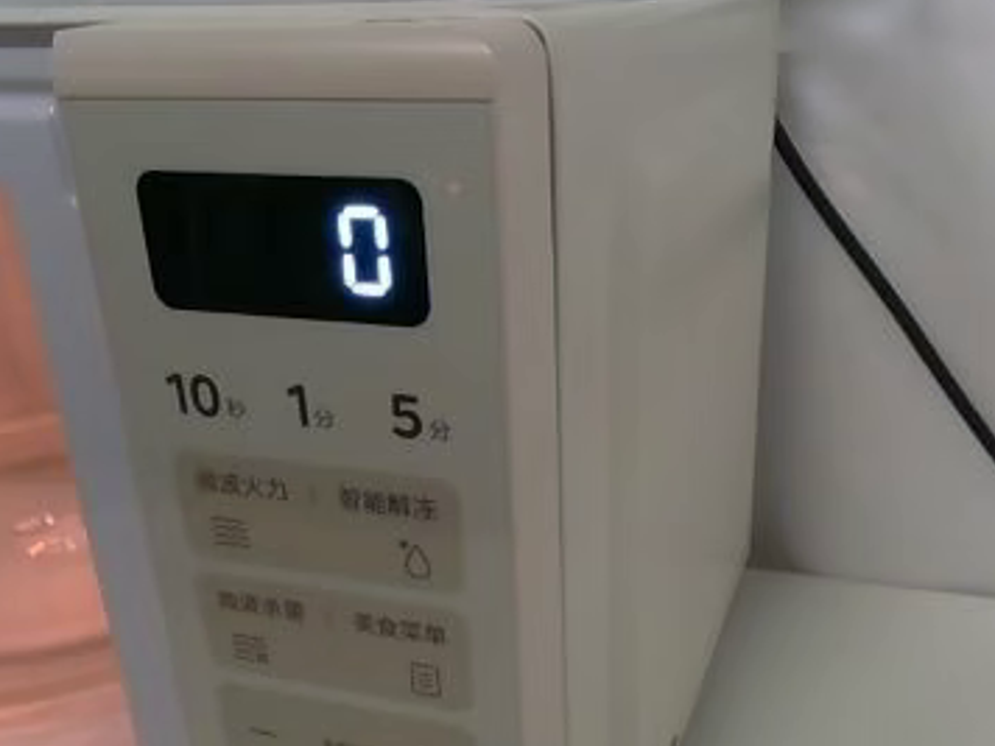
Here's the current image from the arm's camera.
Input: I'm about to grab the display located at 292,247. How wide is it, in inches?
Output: Width-wise, the display located at 292,247 comes in at 0.9 inches.
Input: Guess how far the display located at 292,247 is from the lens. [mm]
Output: From where the picture was taken, the display located at 292,247 is about 180 millimetres away.
